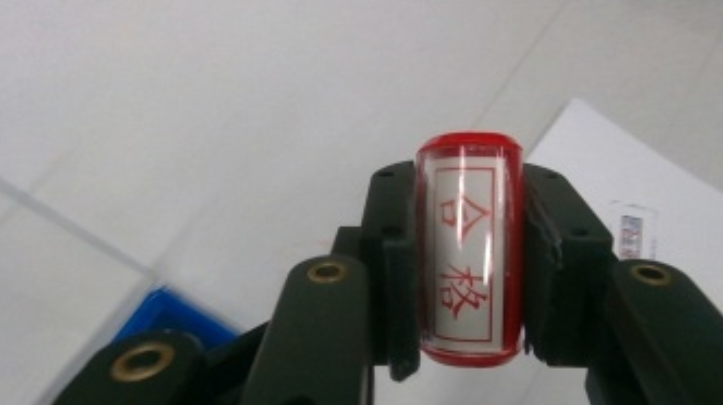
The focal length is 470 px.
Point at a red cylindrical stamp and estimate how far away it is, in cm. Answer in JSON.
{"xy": [471, 186], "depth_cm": 9.6}
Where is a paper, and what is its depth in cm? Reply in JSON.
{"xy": [676, 223], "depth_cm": 24.1}
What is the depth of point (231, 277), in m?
0.22
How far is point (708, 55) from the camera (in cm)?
28.4
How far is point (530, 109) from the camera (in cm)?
26.3
